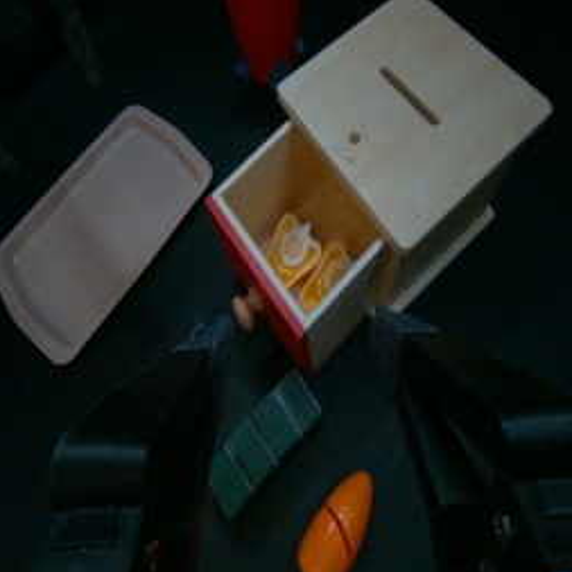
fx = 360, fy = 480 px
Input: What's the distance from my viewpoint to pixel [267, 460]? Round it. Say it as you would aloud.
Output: twenty-five centimetres
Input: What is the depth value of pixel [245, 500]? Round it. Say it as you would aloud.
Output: twenty-five centimetres
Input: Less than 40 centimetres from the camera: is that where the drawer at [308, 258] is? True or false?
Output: true
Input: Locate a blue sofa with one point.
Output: not in this picture
